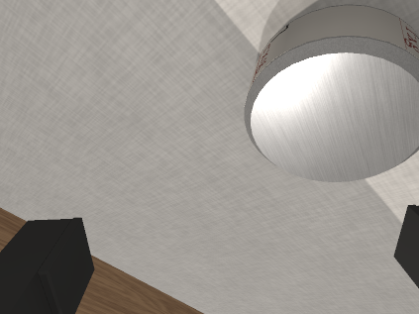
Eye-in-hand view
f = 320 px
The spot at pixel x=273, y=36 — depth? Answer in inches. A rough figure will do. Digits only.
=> 6
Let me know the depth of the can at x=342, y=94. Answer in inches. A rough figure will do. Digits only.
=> 5
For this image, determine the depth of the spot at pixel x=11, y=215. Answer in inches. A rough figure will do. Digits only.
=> 20
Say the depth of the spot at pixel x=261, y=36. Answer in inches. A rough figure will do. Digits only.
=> 6
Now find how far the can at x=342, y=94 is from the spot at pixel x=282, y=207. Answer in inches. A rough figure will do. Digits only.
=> 6
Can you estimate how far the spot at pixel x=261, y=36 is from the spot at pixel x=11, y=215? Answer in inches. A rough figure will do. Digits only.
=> 20
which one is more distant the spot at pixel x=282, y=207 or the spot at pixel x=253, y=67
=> spot at pixel x=282, y=207
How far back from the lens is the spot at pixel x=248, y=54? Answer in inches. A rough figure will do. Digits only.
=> 7
